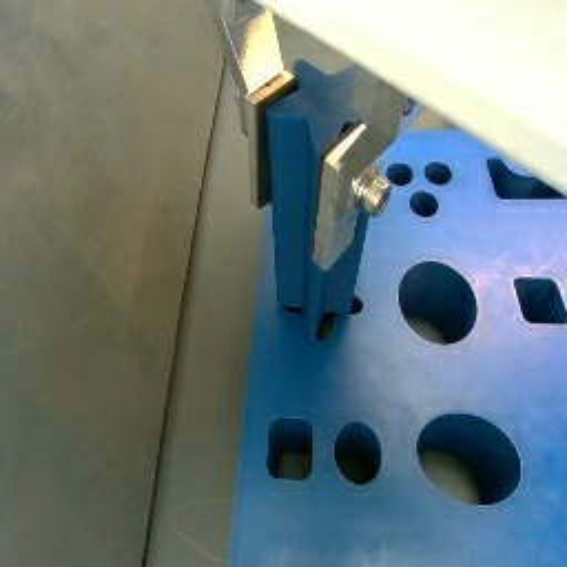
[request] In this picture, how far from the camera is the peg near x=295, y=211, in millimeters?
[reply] 157 mm.
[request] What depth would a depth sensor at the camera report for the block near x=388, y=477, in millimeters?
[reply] 164 mm.
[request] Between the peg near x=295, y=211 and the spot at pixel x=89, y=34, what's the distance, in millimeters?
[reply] 254 mm.
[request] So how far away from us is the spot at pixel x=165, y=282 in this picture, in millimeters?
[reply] 267 mm.
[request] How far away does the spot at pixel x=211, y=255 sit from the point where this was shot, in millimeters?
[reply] 300 mm.
